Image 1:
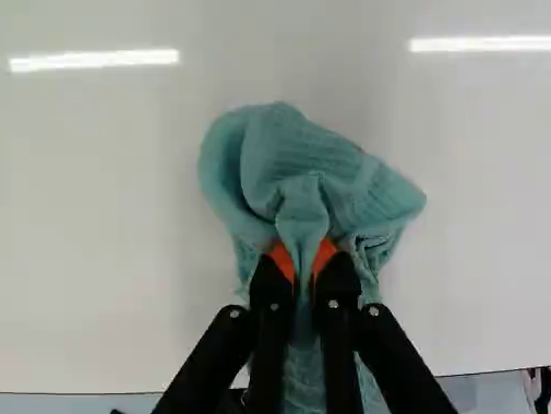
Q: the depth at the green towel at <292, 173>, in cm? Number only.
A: 17.4
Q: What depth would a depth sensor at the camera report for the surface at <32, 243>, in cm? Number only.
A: 23.8
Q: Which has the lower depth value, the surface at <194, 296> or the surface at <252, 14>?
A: surface at <252, 14>
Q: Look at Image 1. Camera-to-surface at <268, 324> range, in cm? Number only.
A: 11.8
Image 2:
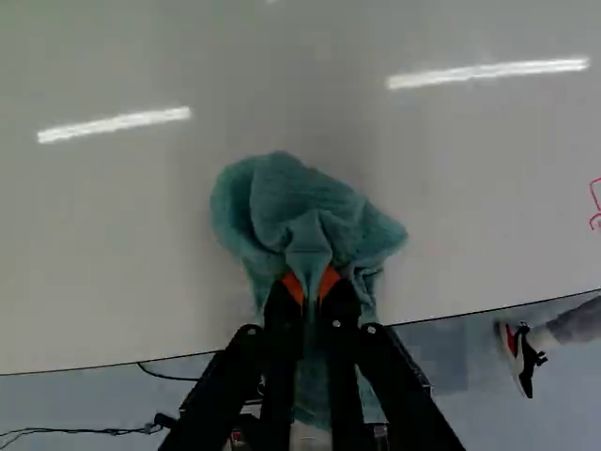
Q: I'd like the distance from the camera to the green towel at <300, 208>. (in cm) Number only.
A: 17.7
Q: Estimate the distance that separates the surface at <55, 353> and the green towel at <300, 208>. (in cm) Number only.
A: 30.3
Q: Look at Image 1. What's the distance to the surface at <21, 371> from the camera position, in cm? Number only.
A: 25.9
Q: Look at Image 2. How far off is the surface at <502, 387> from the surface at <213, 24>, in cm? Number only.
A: 165.7
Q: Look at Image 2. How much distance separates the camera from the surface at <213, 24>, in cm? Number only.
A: 18.5
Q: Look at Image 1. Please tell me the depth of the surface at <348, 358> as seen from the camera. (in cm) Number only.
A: 10.1
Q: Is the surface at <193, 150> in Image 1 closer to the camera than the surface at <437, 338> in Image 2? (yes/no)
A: yes
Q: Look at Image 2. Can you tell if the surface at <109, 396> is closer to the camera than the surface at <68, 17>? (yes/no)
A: no
